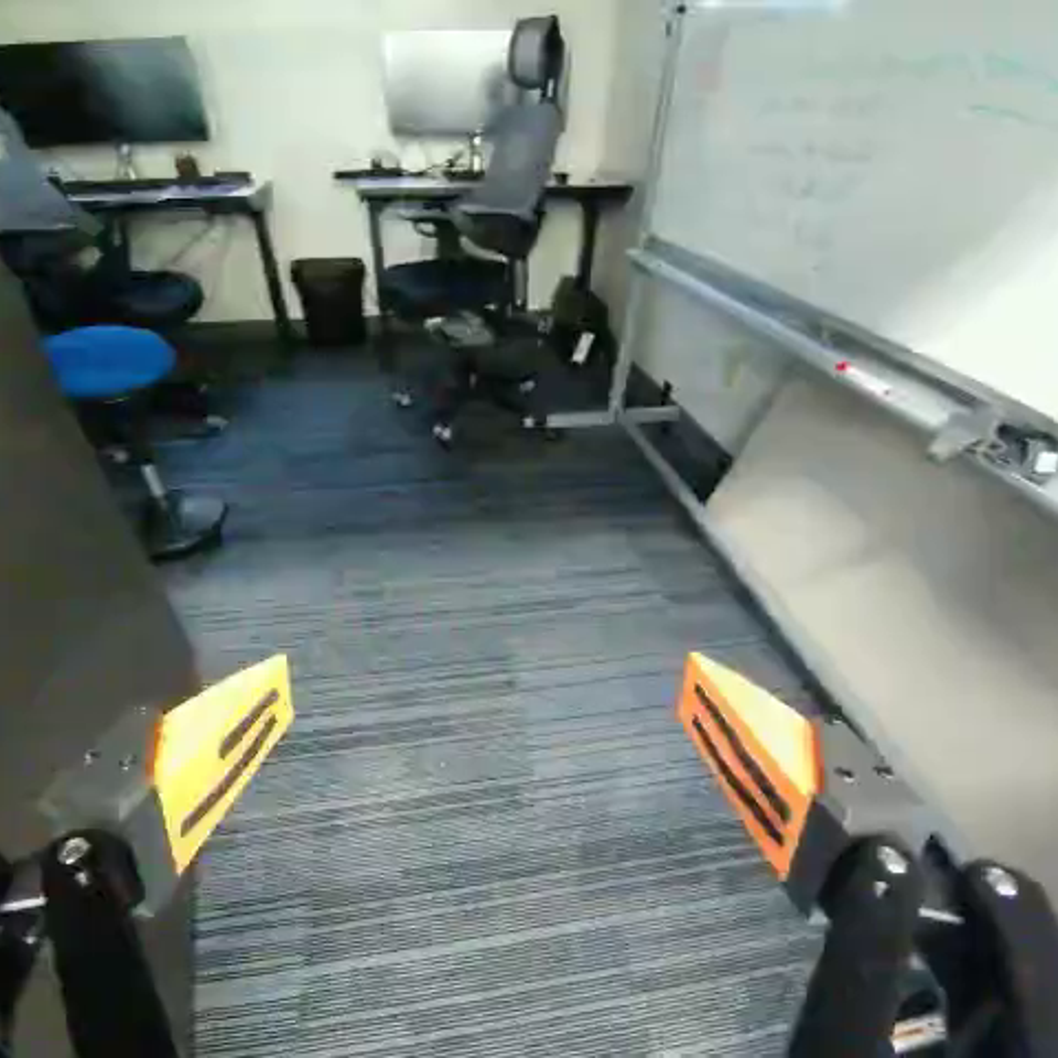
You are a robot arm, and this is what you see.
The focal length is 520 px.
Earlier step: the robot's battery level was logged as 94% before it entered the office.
1. Which one is deeper in the image, the bin at [333, 298] or the whiteboard at [942, 199]?
The bin
2. Confirm or deny: the bin at [333, 298] is wider than 20 inches. Answer yes or no.
No
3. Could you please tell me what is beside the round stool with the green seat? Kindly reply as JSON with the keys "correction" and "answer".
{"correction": "The round stool's seat is blue, not green.", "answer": "A dark office chair is beside it."}
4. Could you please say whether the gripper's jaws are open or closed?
They are open
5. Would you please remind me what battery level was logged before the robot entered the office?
The battery level was logged as 94%.
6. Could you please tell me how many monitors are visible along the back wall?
Two monitors
